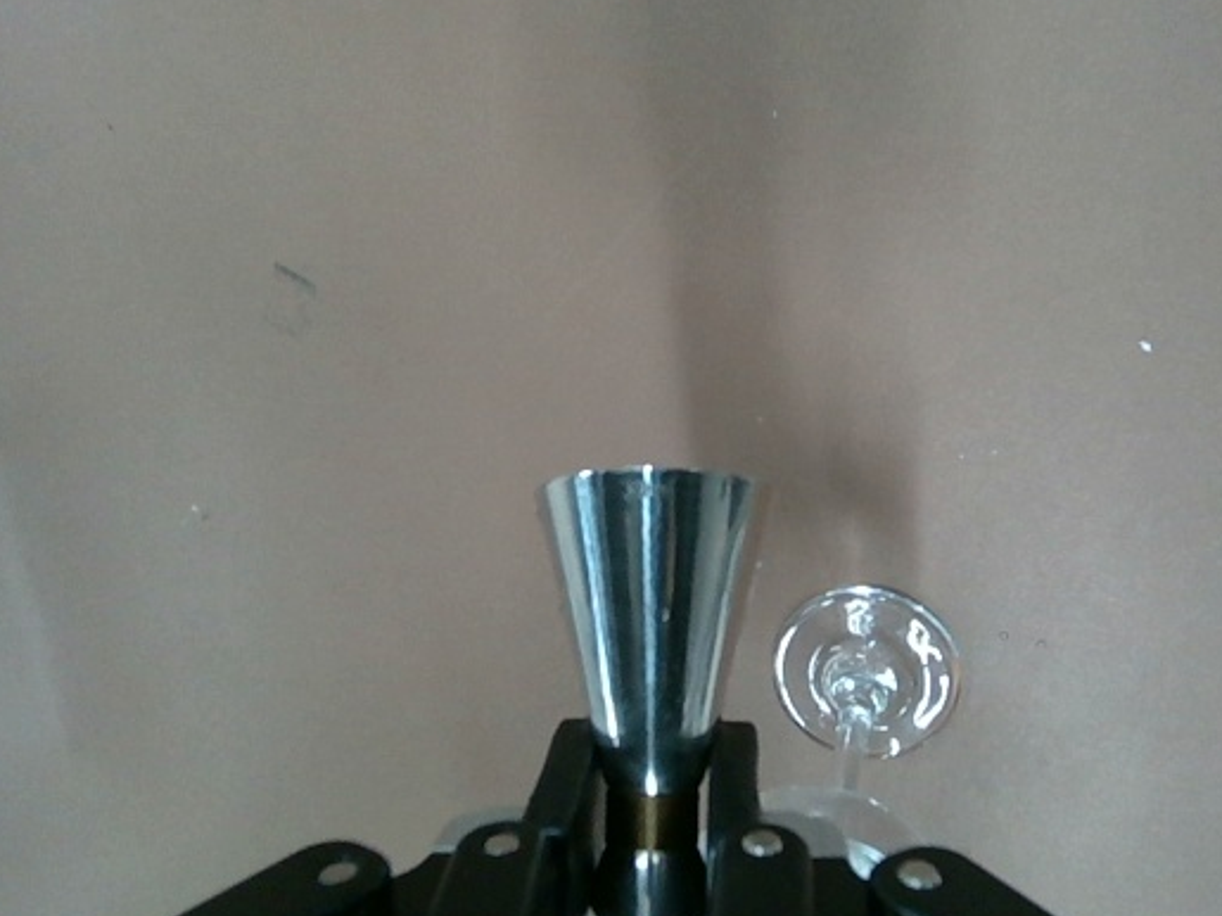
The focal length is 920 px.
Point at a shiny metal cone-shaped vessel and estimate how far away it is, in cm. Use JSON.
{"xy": [653, 539], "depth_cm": 13.6}
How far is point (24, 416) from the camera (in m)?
0.407
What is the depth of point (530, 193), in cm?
32.3
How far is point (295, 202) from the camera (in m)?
0.346
